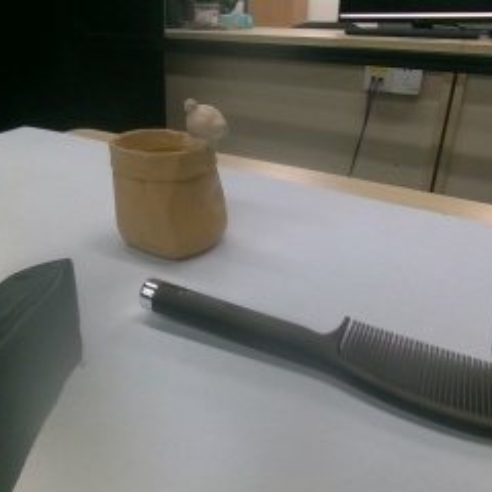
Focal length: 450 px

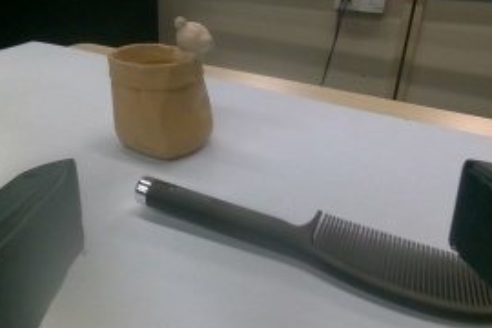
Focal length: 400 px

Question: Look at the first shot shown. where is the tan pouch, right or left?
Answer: Left

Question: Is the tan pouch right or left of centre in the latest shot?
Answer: Left

